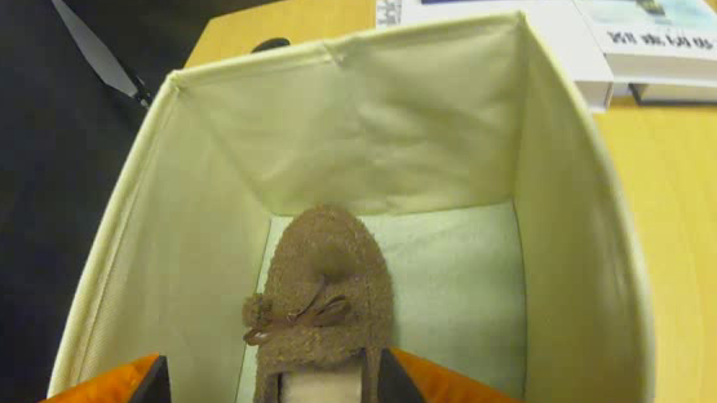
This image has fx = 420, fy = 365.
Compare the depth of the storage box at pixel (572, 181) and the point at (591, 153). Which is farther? the storage box at pixel (572, 181)
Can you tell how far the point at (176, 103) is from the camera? 21.0 centimeters
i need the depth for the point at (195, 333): 21.5 centimeters
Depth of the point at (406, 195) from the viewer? 29.6 centimeters
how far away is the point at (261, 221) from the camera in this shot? 31.3 centimeters
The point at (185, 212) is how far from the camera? 21.4 centimeters
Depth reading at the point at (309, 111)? 23.0 centimeters
